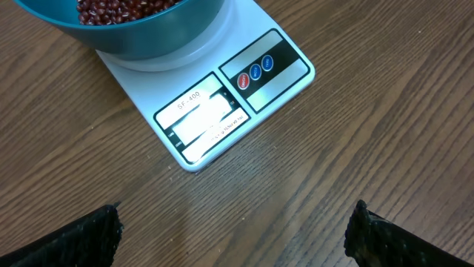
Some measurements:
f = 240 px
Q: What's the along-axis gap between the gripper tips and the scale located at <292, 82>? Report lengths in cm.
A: 14.8 cm
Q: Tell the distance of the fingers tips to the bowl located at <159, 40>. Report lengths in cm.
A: 13.6 cm
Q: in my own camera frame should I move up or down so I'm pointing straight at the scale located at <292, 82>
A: Up
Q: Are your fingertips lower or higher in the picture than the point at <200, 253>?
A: Higher
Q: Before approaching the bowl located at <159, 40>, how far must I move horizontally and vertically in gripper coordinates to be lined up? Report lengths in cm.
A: 5.5 cm to the left, then 5.7 cm up
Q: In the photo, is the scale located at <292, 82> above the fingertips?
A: Yes
